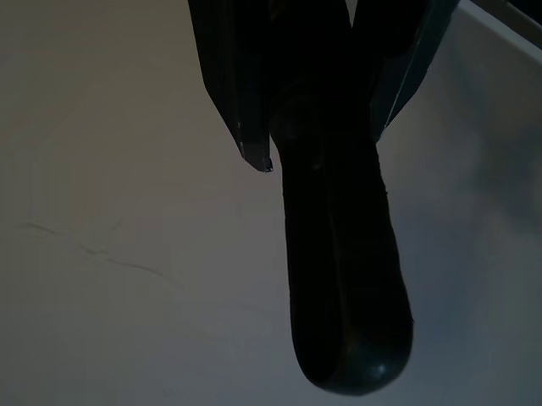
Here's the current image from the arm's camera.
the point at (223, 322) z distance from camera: 30.8 cm
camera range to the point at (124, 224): 31.7 cm
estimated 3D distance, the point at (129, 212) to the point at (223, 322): 13.0 cm
